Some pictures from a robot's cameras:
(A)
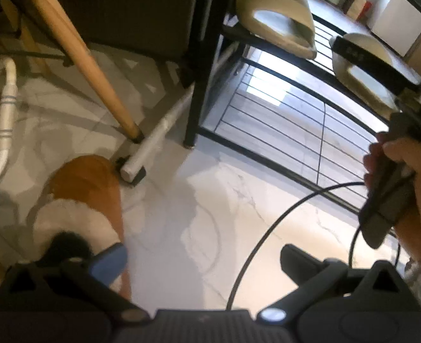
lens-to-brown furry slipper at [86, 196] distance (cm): 30
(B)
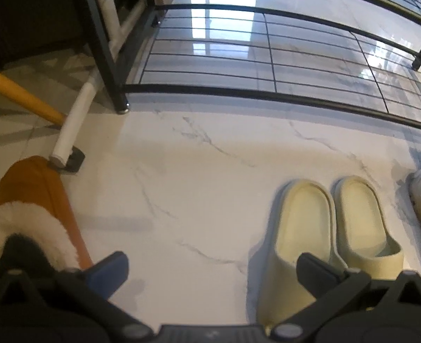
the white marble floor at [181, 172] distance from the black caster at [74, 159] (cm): 17
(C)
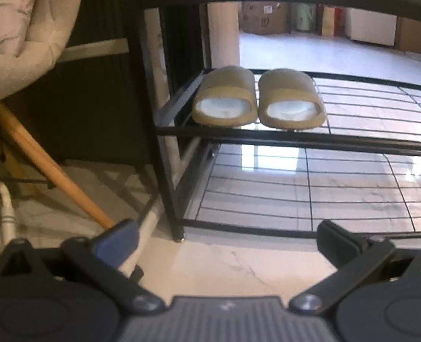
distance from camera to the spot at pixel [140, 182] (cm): 73
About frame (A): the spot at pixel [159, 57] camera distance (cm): 55
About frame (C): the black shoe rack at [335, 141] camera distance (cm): 35
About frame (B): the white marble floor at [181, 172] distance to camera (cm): 39
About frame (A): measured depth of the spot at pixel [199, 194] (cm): 43
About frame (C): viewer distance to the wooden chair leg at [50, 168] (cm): 40
